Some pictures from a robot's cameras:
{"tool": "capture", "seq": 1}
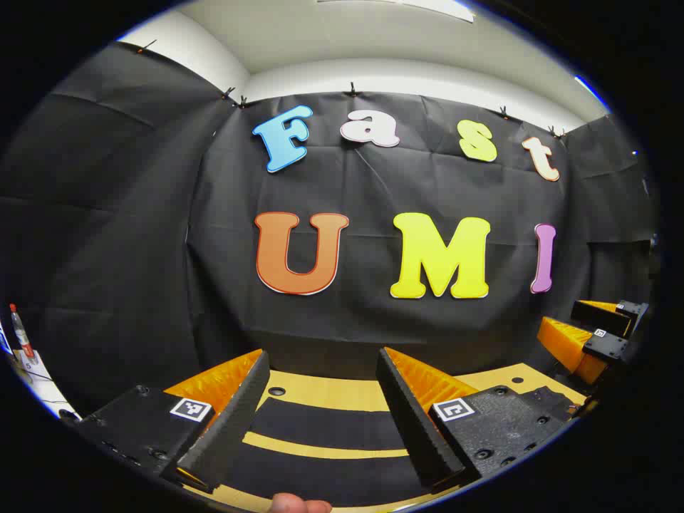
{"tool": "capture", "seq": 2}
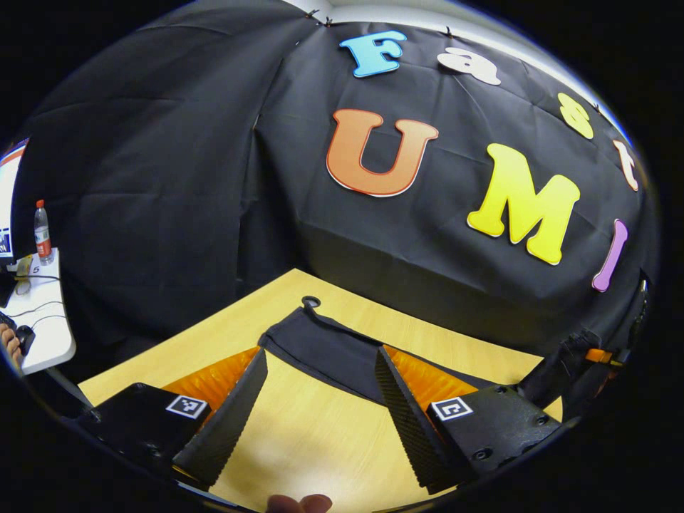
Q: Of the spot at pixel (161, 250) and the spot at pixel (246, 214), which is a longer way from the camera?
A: The spot at pixel (246, 214).
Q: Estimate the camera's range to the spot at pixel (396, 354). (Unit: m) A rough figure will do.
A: Roughly 0.13 meters.
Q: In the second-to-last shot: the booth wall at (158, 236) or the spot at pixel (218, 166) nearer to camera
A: The booth wall at (158, 236).
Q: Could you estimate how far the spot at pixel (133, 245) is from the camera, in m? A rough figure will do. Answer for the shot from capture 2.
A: Roughly 0.46 meters.
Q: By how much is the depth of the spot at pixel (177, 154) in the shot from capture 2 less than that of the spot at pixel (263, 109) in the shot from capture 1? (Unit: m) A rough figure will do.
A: 0.30 meters.
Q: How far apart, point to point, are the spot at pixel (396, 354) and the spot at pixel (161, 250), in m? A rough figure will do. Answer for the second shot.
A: Roughly 0.72 meters.
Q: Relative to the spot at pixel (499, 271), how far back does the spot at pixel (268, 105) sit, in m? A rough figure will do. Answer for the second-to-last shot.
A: Roughly 0.14 meters.
